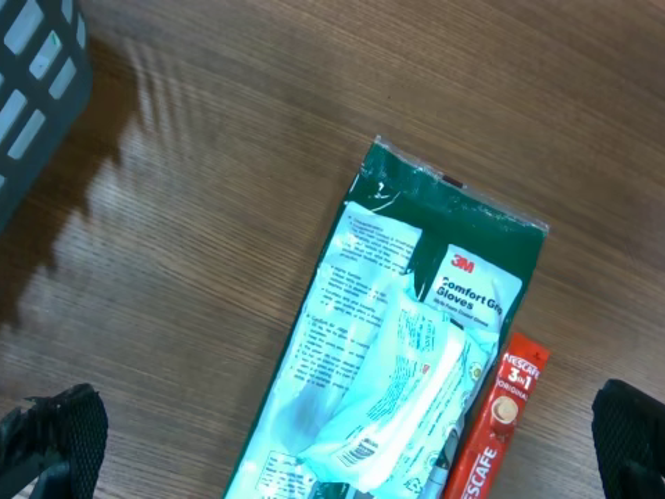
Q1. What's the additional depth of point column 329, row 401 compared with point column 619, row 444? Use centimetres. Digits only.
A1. 18.7

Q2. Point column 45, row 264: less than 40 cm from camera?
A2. Yes.

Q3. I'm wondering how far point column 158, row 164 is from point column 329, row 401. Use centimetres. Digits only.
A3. 18.1

